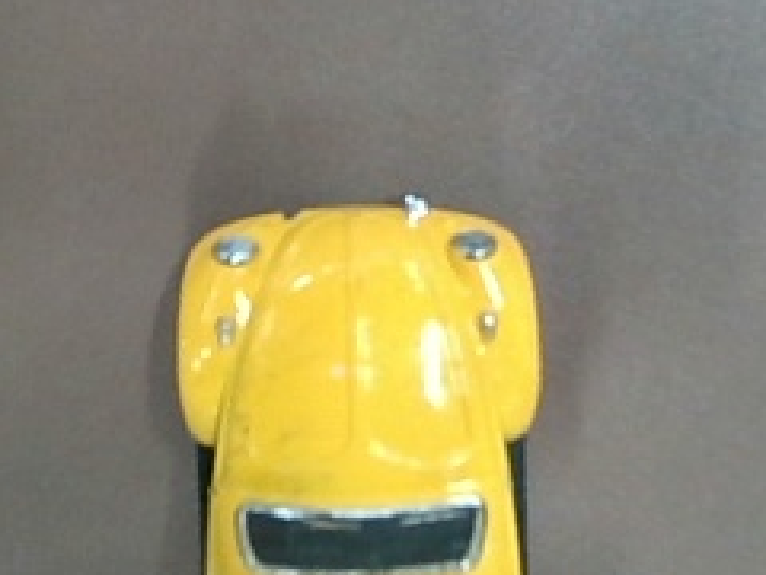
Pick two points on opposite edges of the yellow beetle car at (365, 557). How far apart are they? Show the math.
Actual size ≈ 3.6 cm
Edges: (207, 559), (523, 556)
Size in pixels = √((523 − 207)² + (559 − 556)²) = 316 px
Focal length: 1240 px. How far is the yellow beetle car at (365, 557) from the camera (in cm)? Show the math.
Depth = focal length × actual size / size in pixels = 1240 × 3.6 / 316 = 14.1 cm
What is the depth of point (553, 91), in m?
0.168
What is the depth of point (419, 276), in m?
0.145
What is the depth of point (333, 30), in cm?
16.7
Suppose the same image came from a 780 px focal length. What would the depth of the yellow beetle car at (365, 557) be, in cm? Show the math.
Depth = focal length × actual size / size in pixels = 780 × 3.6 / 316 = 8.9 cm
